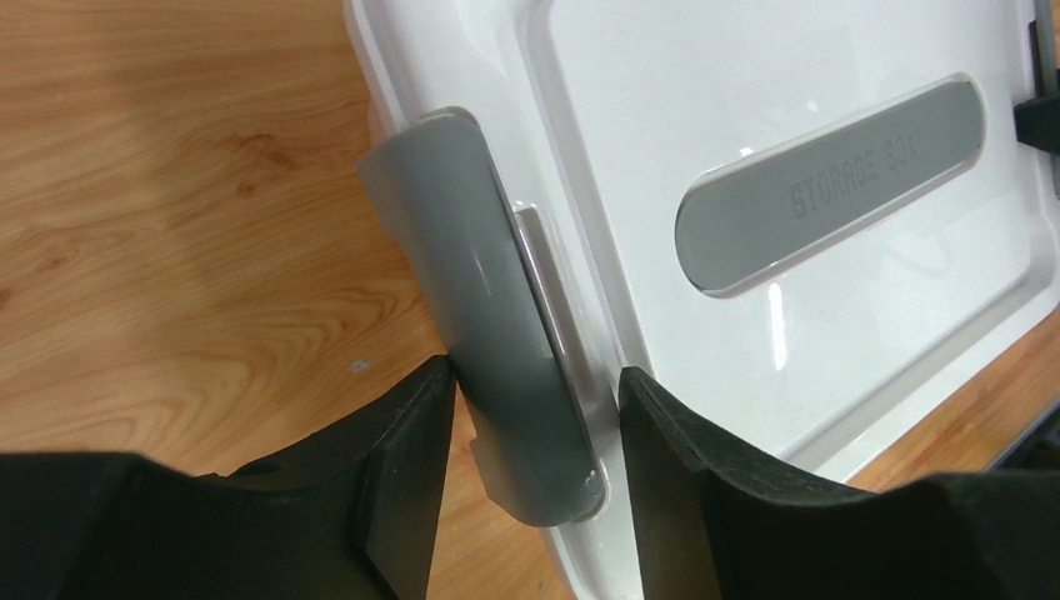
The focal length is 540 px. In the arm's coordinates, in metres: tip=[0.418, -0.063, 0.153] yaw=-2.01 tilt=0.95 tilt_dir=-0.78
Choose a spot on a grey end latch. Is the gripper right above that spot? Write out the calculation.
Grey end latch: at (489, 313)
Where the gripper would land: (536, 372)
Gap right in the image: about -0.020 m
Gap up in the image: about 0.017 m
Image right, in the arm's axes = (cos(yaw), sin(yaw)) = (cos(-2.01), sin(-2.01)) = (-0.425, -0.905)
Image up, in the arm's axes = (-sin(yaw), cos(yaw)) = (0.905, -0.425)
Move = gap right * image right + gap up * image up = -0.020 * (-0.425, -0.905) + 0.017 * (0.905, -0.425) = (0.024, 0.011) m
Target = tip + move = (0.418, -0.063) + (0.024, 0.011) = (0.442, -0.052) m
Length of the move = sqrt(0.024^2 + 0.011^2) = 0.026 m
Lined up (within 0.02 m)? 0.026 >= 0.02, so no
